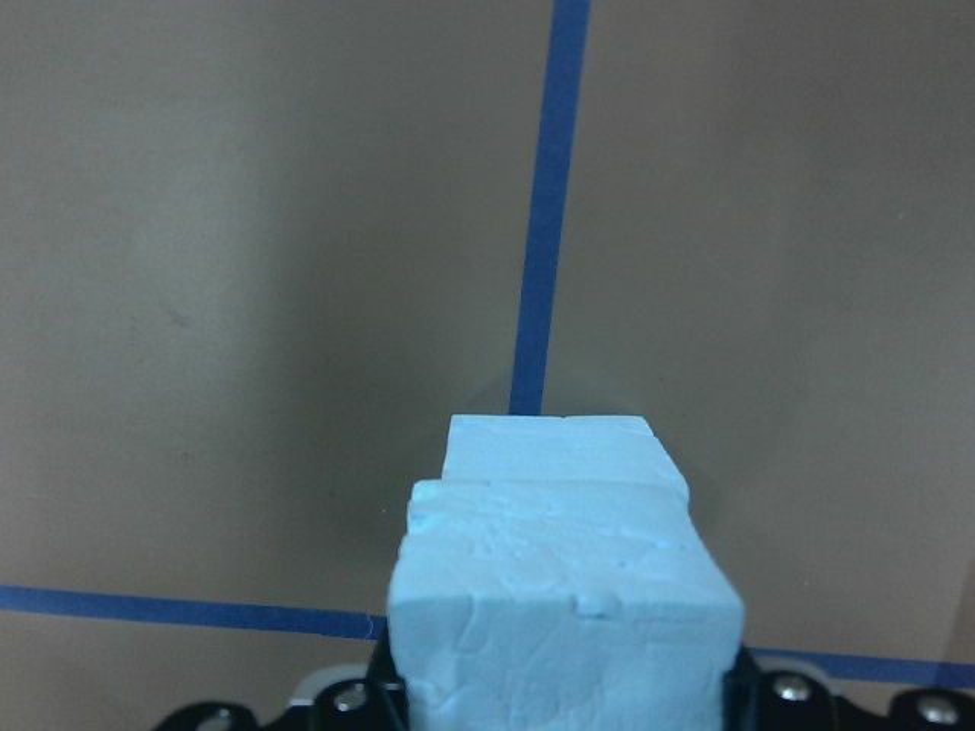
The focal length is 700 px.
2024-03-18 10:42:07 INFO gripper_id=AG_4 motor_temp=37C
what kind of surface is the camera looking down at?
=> Plain grey-brown surface with blue lines
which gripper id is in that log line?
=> AG_4
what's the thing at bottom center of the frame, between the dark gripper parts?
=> It looks like a stack of pale blue foam-like blocks.
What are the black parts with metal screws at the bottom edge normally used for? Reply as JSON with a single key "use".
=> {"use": "gripping and holding objects"}
